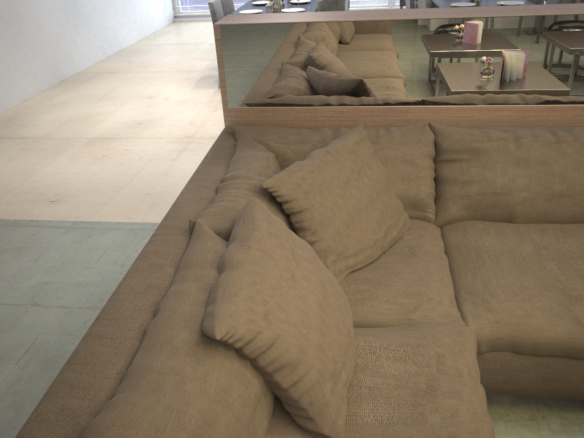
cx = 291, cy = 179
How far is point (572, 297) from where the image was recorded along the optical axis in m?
1.34

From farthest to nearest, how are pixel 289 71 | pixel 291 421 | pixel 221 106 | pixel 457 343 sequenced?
1. pixel 221 106
2. pixel 289 71
3. pixel 457 343
4. pixel 291 421

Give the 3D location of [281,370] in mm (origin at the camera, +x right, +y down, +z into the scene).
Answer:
(-20, 370, 975)

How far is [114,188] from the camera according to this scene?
9.67ft

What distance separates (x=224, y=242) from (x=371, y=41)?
3.24ft

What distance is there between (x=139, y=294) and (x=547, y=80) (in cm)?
156

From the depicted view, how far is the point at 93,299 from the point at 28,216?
0.93 metres

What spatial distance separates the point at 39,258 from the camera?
2.34m

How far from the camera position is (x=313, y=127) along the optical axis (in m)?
1.93

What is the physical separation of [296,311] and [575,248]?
39.0 inches

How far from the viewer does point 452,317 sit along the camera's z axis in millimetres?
1326

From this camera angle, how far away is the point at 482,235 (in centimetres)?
161

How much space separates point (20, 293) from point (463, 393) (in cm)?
182

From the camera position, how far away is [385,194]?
1.58 meters

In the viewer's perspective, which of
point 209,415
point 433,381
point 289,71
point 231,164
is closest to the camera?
point 209,415

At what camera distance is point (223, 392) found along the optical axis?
2.92 feet

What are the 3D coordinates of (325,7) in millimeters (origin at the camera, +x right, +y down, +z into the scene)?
(288, -1457, 4281)

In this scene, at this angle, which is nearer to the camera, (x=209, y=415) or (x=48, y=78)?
(x=209, y=415)

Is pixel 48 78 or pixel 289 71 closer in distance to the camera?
pixel 289 71

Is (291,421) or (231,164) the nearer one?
(291,421)

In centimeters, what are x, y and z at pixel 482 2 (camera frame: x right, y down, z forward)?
(168, -156, 446)

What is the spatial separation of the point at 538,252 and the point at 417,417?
73 cm

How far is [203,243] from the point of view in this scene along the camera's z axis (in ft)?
3.91
